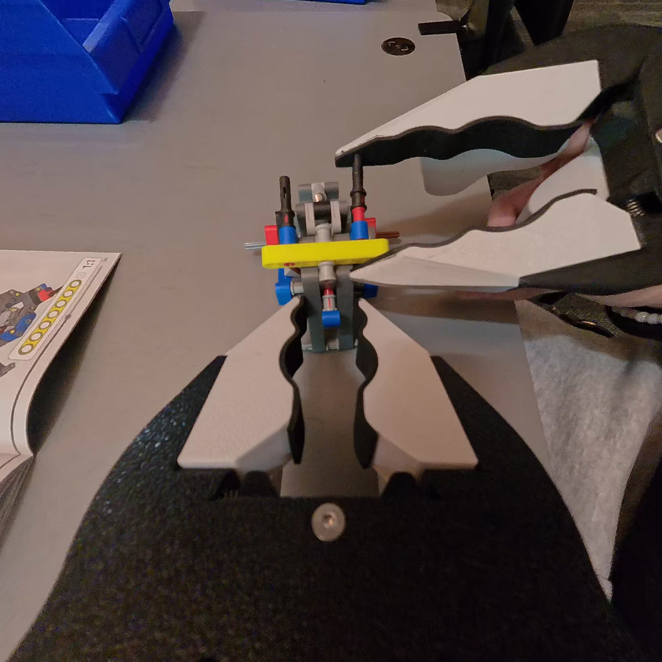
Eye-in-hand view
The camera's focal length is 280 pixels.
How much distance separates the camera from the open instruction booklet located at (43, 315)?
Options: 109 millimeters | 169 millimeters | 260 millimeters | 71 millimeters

169 millimeters

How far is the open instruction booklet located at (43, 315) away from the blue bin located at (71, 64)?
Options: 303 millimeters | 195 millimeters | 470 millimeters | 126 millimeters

195 millimeters

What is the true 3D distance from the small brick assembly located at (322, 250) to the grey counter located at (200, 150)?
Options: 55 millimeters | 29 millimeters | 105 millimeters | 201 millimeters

201 millimeters

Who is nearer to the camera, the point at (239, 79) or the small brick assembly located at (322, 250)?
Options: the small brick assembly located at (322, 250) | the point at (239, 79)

the small brick assembly located at (322, 250)

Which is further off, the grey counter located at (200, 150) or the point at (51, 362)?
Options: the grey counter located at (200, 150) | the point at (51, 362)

the grey counter located at (200, 150)

